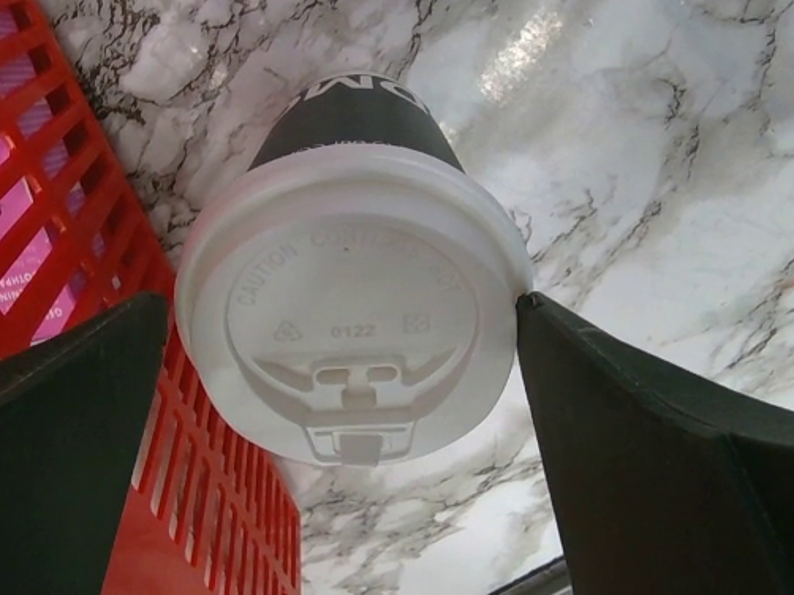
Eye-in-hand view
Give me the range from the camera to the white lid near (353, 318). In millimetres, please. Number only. 144
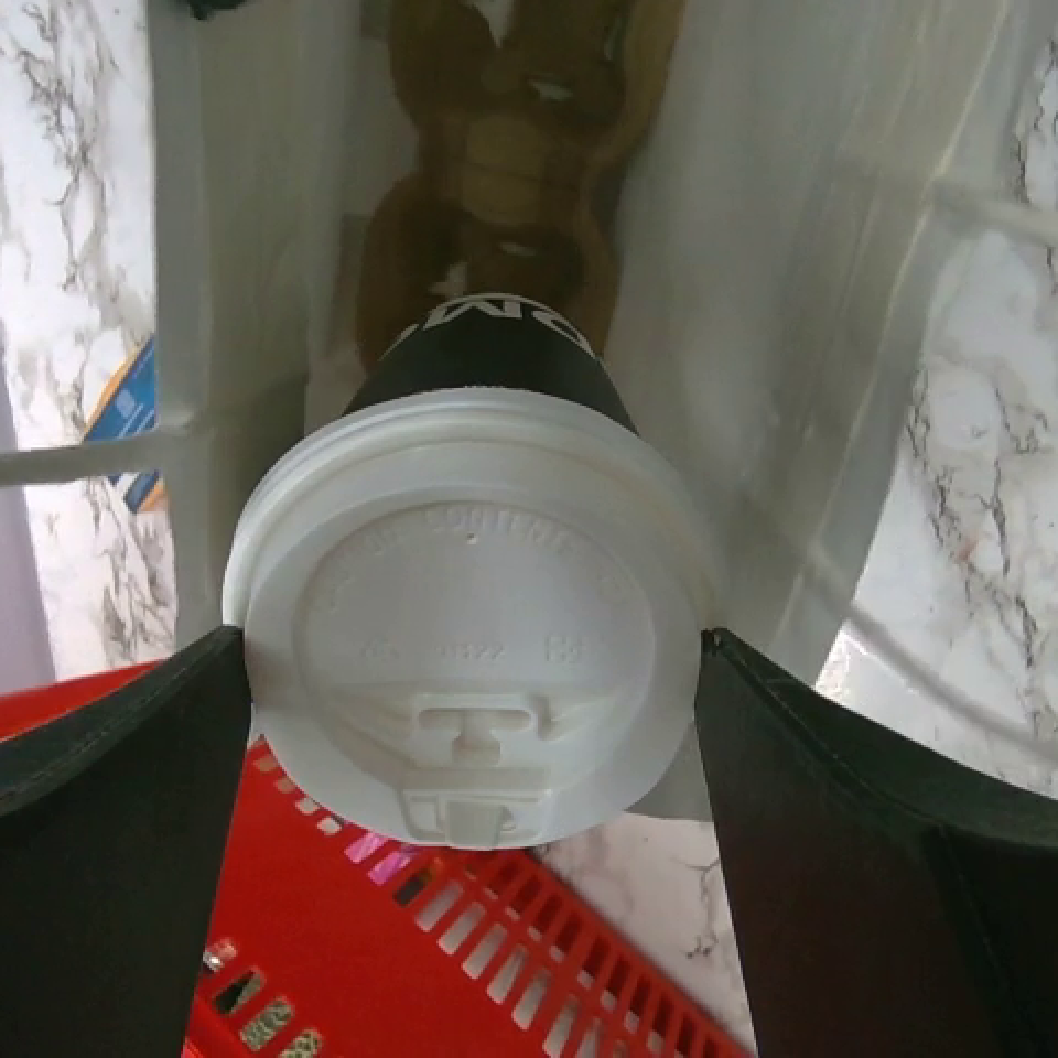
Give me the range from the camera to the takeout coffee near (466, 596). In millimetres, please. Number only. 140
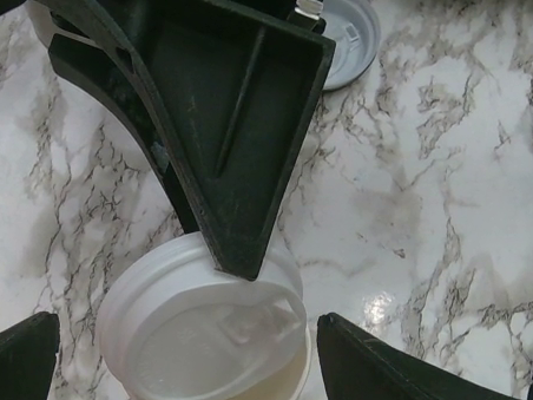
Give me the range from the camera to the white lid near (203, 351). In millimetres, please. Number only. 175
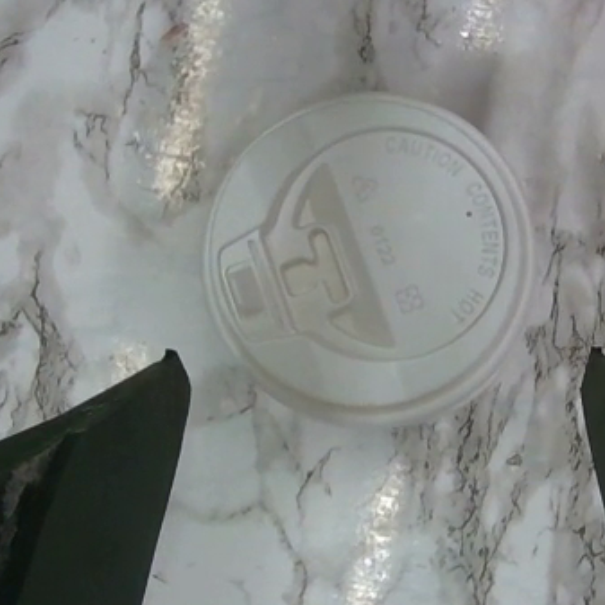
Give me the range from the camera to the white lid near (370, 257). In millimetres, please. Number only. 178
